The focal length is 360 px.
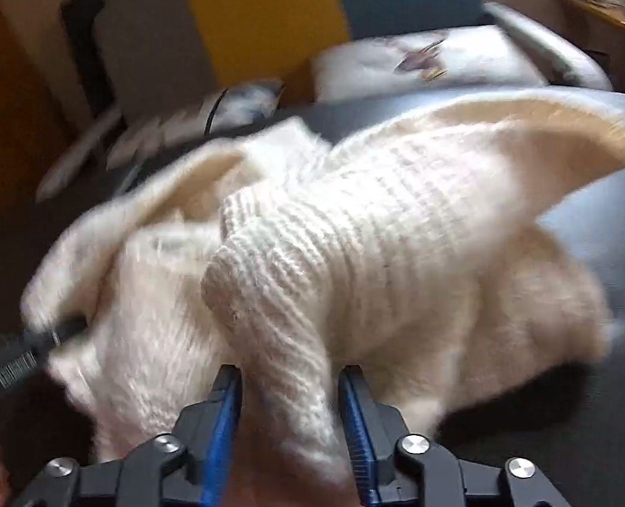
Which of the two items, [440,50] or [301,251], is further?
[440,50]

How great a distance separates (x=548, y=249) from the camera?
15.1cm

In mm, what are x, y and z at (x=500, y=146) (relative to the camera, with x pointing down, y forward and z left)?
(-47, 139, -83)

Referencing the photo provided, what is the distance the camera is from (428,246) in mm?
118

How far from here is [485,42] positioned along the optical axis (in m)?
0.578

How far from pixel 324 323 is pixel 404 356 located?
4.2 centimetres

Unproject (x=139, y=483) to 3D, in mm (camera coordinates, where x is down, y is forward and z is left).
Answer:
(46, 56, 35)

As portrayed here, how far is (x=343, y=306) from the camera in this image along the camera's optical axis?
114 millimetres

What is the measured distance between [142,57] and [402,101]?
88.5cm

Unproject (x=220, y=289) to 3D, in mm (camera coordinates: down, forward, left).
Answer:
(11, 112, 29)

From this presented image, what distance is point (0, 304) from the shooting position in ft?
1.004

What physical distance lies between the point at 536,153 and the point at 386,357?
0.112 meters

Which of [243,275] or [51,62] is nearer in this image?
[243,275]

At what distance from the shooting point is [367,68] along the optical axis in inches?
24.93

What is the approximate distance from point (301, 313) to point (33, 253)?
1.415 feet

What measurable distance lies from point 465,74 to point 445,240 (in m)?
0.605

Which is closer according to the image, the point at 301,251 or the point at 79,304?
the point at 301,251

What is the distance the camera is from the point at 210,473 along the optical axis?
0.067 m

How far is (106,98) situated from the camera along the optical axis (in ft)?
3.256

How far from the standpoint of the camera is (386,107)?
13.04 inches

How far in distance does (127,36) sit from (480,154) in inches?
43.05

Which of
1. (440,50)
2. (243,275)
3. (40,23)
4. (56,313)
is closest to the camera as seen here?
(243,275)

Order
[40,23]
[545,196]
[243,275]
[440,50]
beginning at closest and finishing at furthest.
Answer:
[243,275] → [545,196] → [440,50] → [40,23]
